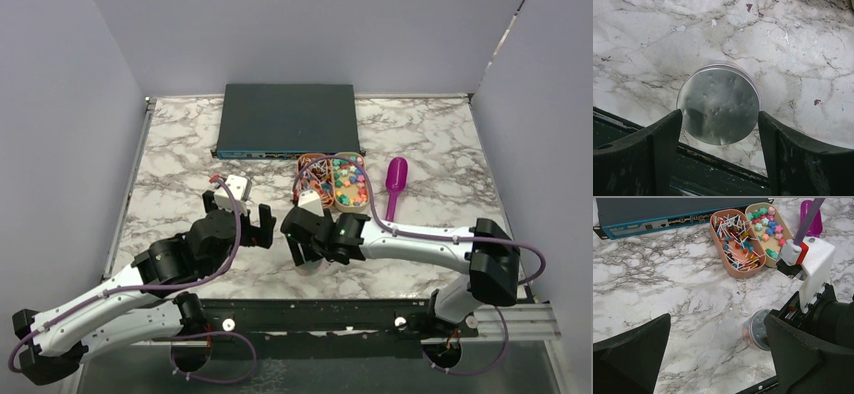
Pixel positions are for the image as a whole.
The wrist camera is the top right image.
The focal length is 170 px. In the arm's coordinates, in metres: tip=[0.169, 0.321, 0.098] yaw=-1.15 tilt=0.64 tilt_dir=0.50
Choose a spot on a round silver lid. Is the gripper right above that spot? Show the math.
Round silver lid: at (719, 103)
Going straight down, the gripper lands at: (721, 109)
Gap right in the picture ≈ -0.001 m
Gap up in the picture ≈ 0.007 m
Picture right, in the arm's axes = (cos(yaw), sin(yaw)) = (cos(-1.15), sin(-1.15)) = (0.408, -0.913)
Picture up, in the arm's axes = (-sin(yaw), cos(yaw)) = (0.913, 0.408)
Move = gap right × picture right + gap up × picture up = -0.001 × (0.408, -0.913) + 0.007 × (0.913, 0.408) = (0.006, 0.004) m
New position = tip + move = (0.169, 0.321) + (0.006, 0.004) = (0.175, 0.325) m
Distance to move = √(0.006² + 0.004²) = 0.007 m
Lined up (within 0.02 m)? 0.007 < 0.02, so yes
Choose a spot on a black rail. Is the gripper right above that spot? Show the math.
Black rail: at (716, 161)
Going straight down, the gripper lands at: (721, 109)
Gap right in the picture ≈ -0.017 m
Gap up in the picture ≈ -0.111 m
Picture right, in the arm's axes = (cos(yaw), sin(yaw)) = (cos(-1.15), sin(-1.15)) = (0.408, -0.913)
Picture up, in the arm's axes = (-sin(yaw), cos(yaw)) = (0.913, 0.408)
Move = gap right × picture right + gap up × picture up = -0.017 × (0.408, -0.913) + (-0.111) × (0.913, 0.408) = (-0.108, -0.030) m
New position = tip + move = (0.169, 0.321) + (-0.108, -0.030) = (0.061, 0.291) m
Distance to move = √((-0.108)² + (-0.030)²) = 0.112 m
Lined up (within 0.02 m)? 0.112 ≥ 0.02, so no
